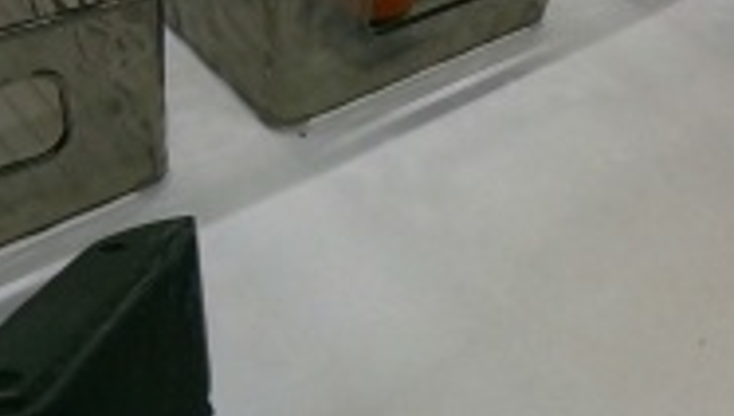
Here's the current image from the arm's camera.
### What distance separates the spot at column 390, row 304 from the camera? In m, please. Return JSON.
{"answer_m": 0.269}

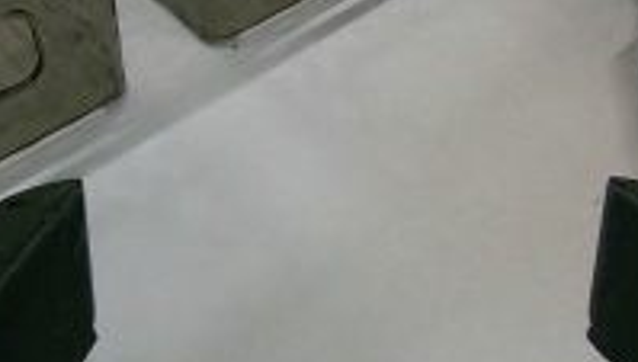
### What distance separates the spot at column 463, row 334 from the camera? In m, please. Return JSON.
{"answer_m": 0.229}

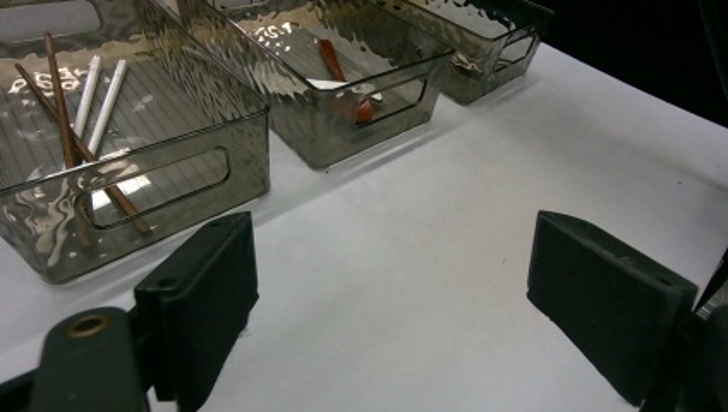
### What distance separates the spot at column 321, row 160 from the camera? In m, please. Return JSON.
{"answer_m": 0.306}

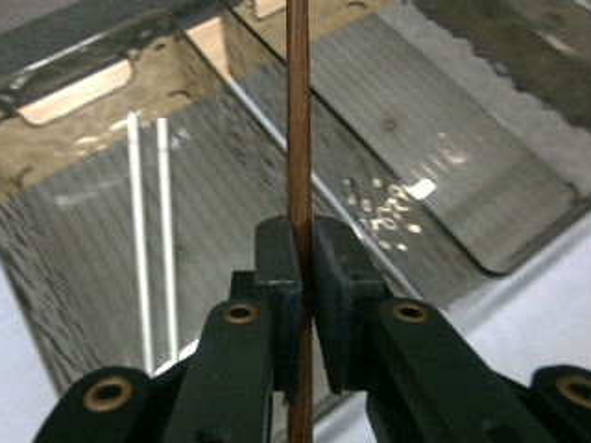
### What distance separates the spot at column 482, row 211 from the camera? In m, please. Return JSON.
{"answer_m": 0.296}

